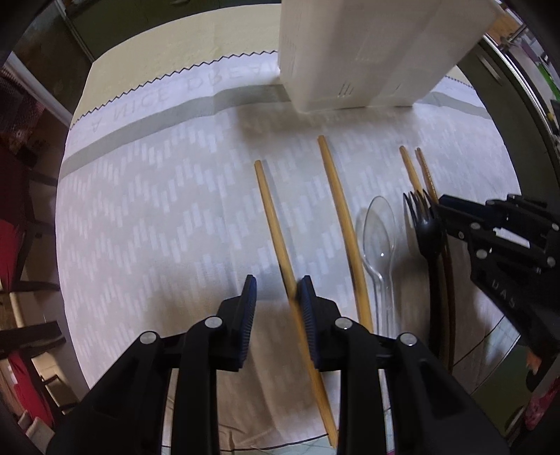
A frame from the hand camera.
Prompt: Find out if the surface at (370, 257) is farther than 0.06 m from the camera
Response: yes

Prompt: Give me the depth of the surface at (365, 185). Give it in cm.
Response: 14.1 cm

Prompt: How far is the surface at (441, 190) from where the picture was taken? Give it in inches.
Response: 5.8 in

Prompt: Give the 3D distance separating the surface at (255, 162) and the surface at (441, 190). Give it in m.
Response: 0.159 m

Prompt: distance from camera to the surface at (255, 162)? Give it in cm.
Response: 13.8 cm

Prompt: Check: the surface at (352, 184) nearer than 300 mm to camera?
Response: yes

